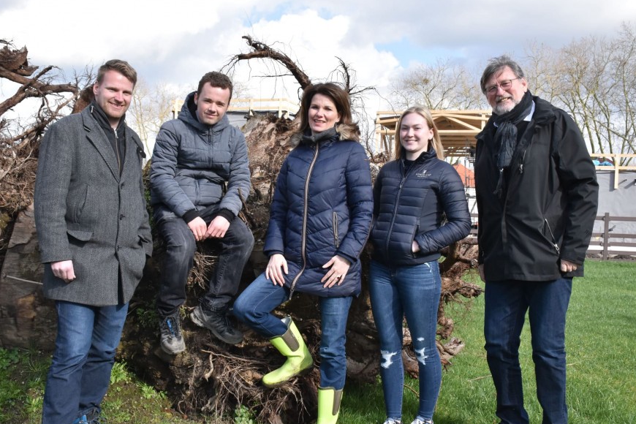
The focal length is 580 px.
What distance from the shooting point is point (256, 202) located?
4.83 metres

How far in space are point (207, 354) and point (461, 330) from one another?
4.73 meters

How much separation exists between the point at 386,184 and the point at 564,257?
122 cm

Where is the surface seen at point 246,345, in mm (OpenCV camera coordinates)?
(-549, 1028, 4458)

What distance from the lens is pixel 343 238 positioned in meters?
3.76

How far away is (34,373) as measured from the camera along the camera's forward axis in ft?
15.3

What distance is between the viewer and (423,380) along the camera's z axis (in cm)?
394

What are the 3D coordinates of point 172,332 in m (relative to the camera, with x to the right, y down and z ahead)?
(-1.03, 0.86, 4.10)

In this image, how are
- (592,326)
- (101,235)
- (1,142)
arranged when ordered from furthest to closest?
(592,326) > (1,142) > (101,235)

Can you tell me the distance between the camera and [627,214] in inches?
890

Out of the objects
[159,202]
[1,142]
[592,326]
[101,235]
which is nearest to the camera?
[101,235]

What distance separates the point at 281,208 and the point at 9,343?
285cm

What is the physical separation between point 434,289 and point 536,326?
67 cm

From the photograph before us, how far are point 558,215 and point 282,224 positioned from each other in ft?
5.82

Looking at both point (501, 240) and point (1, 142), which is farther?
point (1, 142)

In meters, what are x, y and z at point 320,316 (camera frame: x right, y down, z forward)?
(0.02, 0.79, 4.39)

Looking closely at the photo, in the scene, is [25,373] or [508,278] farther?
[25,373]

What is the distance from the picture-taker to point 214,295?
13.5ft

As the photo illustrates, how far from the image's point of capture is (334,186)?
12.4 feet

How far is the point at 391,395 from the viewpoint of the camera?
13.1 ft

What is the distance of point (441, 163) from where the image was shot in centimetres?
393

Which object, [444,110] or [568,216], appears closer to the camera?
[568,216]

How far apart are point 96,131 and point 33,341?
7.95 ft
